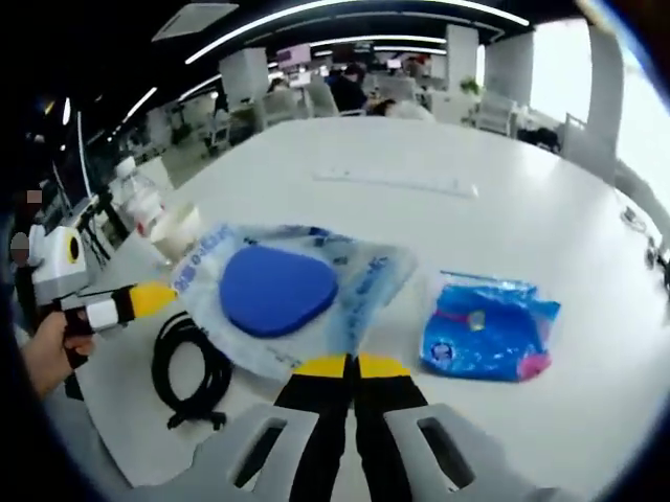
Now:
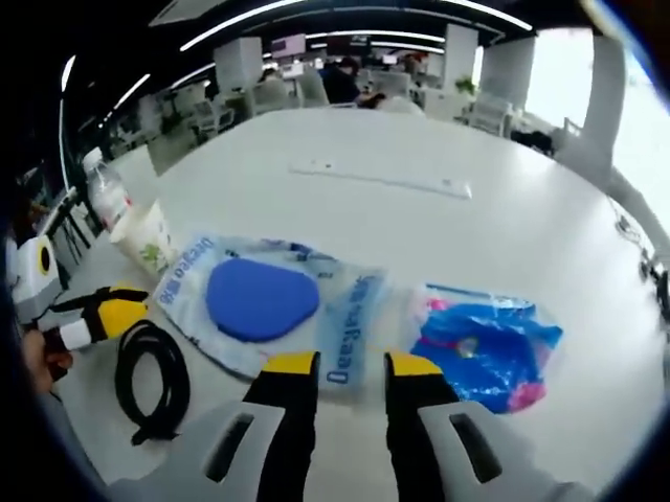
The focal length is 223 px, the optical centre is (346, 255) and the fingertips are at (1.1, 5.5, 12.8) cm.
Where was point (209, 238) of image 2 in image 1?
[229, 226]
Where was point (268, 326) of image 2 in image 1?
[280, 319]
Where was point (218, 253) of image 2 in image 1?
[236, 241]
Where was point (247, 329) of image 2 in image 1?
[258, 323]
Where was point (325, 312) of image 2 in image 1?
[338, 301]
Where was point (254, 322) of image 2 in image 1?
[267, 315]
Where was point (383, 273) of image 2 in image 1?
[398, 259]
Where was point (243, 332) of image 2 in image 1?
[253, 326]
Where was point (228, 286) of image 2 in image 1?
[244, 275]
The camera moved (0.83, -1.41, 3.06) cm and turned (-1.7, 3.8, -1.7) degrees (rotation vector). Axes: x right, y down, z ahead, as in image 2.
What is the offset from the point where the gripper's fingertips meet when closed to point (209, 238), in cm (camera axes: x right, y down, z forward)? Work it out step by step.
Match in image 1: (229, 226)
Lens distortion: too large to triangulate
Depth by eye: about 21.3 cm
Right of the camera: about -15.2 cm
Down from the camera: about -1.9 cm
Offset = (right, down, depth) - fingertips = (-15.2, -1.9, 21.3) - (1.1, 5.5, 12.8) = (-16.3, -7.4, 8.5) cm
Would closing now pinch that exact spot? no
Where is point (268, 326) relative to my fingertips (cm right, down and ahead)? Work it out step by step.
Match in image 1: (280, 319)
Lens distortion: too large to triangulate
Depth by eye: about 15.1 cm
Right of the camera: about -5.8 cm
Down from the camera: about 5.3 cm
Offset = (right, down, depth) - fingertips = (-5.8, 5.3, 15.1) - (1.1, 5.5, 12.8) = (-6.9, -0.2, 2.3) cm
Would closing now pinch that exact spot? no
